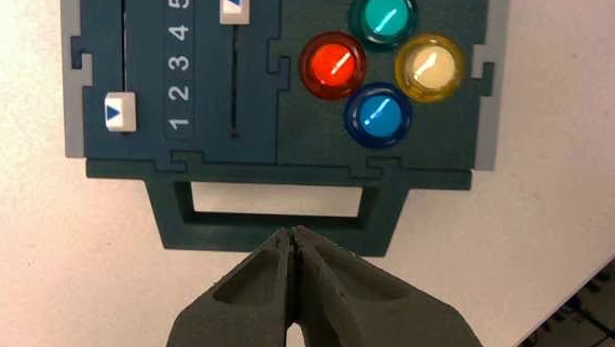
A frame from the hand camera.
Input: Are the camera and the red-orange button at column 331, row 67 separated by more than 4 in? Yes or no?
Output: yes
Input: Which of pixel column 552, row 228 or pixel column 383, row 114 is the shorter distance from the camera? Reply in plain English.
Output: It's pixel column 383, row 114.
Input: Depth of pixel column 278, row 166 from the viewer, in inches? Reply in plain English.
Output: Estimated at 9.5 in.
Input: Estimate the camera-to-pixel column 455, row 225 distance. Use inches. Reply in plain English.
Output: 13.5 in.
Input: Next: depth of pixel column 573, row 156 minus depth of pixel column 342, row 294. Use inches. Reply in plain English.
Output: About 9.8 in further away.
